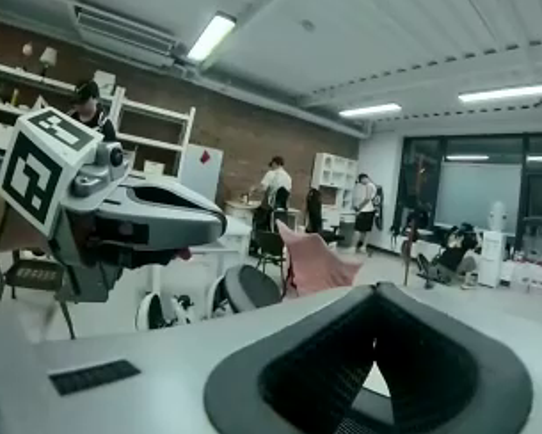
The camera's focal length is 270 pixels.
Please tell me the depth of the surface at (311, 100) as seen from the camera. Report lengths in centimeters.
463 cm
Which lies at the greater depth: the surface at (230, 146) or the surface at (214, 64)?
the surface at (230, 146)
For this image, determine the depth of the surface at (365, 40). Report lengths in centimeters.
242 cm
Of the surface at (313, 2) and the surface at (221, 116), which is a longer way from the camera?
the surface at (221, 116)
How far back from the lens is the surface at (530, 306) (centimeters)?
236 cm
